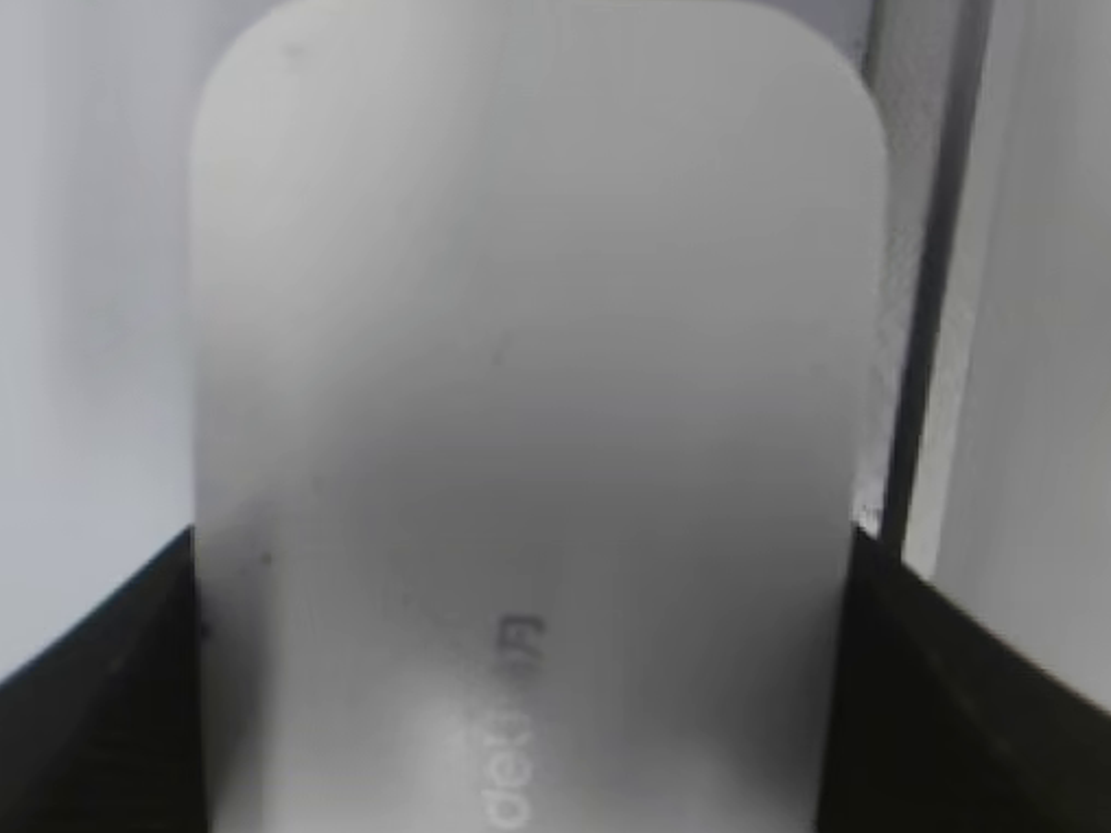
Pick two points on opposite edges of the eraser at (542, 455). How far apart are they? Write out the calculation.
True size ≈ 6.1 cm
Edges: (197, 455), (856, 455)
Size in the image = 856 - 197 = 659 px
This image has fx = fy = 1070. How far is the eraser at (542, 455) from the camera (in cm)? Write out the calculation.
Depth = focal length * true size / size in the image = 1070 * 6.1 / 659 = 9.9 cm
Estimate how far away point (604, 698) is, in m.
0.103
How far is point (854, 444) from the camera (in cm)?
9.8
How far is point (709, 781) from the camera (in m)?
0.105
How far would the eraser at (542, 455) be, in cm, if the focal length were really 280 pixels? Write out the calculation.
Depth = focal length * true size / size in the image = 280 * 6.1 / 659 = 2.6 cm
